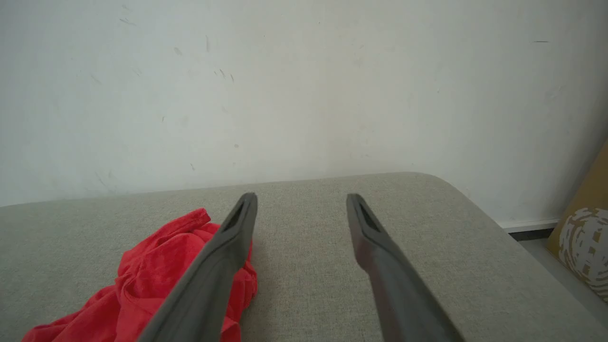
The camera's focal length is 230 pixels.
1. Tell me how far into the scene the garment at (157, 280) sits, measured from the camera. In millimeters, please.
188 mm
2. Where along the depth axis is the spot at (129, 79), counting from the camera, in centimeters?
49 cm
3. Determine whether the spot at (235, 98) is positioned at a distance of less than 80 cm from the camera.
yes
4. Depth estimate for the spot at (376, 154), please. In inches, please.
23 in
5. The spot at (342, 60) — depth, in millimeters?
472 mm
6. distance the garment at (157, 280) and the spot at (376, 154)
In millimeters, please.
507 mm
